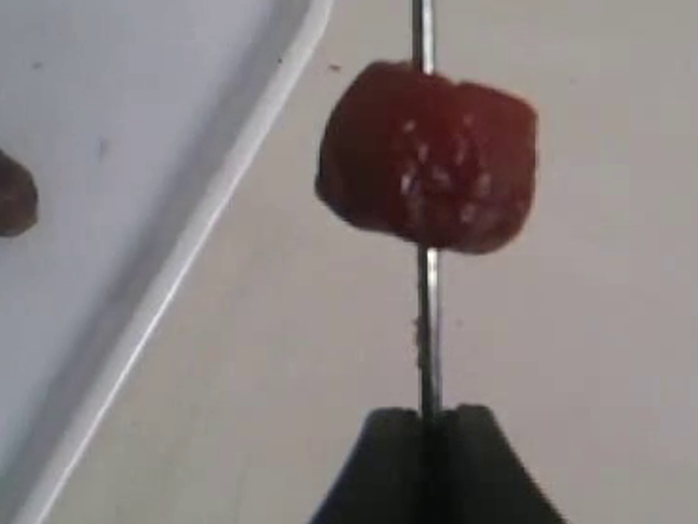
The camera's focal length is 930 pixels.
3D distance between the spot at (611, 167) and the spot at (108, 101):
14.3 cm
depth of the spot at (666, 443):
23.3 cm
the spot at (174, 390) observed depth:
25.4 cm
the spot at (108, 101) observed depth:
27.1 cm
